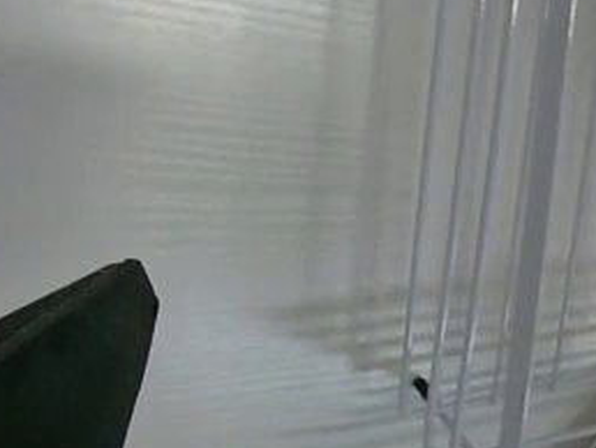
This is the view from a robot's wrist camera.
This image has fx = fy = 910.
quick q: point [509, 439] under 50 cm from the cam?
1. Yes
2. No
1. Yes
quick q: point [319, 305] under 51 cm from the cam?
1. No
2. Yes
2. Yes
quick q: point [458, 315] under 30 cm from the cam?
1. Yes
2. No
2. No
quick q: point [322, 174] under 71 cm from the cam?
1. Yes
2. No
1. Yes
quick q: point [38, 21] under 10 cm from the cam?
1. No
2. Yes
1. No
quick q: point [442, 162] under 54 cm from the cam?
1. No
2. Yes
2. Yes
